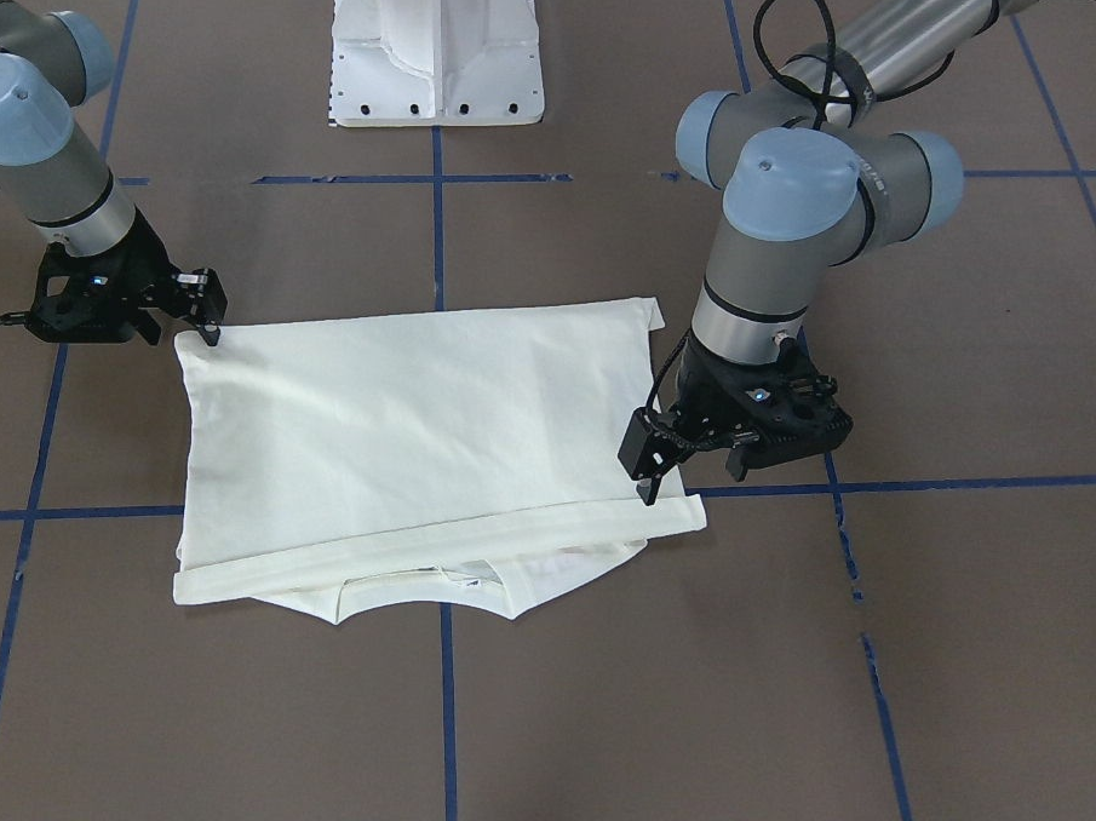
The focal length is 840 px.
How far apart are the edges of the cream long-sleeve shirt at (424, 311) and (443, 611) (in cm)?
31.2
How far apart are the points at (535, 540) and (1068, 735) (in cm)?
51.7
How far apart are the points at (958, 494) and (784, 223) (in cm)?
48.9
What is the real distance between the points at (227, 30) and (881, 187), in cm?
86.8
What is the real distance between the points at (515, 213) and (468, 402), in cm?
25.1
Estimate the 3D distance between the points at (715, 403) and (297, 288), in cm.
50.0
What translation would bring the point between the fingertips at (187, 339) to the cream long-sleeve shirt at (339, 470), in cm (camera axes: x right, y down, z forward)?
16.7, 13.2, -4.2
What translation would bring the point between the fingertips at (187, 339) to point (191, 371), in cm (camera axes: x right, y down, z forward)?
1.1, 3.3, -1.6
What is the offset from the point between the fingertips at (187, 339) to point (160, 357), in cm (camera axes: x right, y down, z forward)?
-3.3, 1.8, 1.2
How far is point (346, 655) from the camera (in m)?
0.773
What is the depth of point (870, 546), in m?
0.836
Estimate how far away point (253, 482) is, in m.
0.822
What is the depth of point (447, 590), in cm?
79.3
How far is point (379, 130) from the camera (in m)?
1.021
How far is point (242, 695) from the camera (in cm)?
75.2
